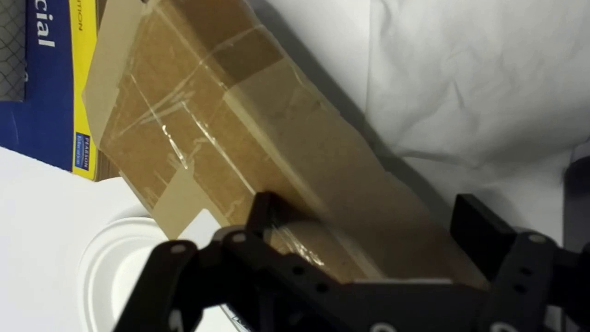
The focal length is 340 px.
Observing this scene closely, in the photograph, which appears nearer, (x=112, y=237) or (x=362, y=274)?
(x=362, y=274)

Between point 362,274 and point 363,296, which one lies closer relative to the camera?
point 363,296

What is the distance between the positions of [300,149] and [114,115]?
0.12 m

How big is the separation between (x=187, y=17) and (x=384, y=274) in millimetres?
137

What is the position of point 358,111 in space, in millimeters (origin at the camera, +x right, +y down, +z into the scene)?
(36, -33, 199)

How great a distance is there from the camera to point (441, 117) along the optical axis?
0.584 feet

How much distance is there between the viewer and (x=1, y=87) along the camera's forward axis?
0.24 meters

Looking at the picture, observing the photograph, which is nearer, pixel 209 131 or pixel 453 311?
pixel 453 311

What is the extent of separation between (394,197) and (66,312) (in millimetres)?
397

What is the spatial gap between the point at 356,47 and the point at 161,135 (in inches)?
4.65

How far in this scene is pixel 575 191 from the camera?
162mm

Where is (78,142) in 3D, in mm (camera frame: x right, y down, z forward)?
(-155, -17, 240)

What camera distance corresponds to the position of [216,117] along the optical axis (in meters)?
0.15

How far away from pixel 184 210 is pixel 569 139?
0.20 metres

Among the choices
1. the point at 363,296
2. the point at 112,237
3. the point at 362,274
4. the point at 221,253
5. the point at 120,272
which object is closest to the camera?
the point at 363,296

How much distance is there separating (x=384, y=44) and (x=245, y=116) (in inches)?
3.52

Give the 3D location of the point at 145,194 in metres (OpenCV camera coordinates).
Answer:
(-0.095, 0.017, 0.212)

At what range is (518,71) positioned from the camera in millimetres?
161

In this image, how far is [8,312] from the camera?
42.4 centimetres

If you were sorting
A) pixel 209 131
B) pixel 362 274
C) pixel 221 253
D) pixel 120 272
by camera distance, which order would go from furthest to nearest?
pixel 120 272, pixel 209 131, pixel 362 274, pixel 221 253

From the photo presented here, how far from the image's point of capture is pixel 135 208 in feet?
0.95

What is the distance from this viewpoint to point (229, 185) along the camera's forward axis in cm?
16.4

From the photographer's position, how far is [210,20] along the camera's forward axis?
0.496ft
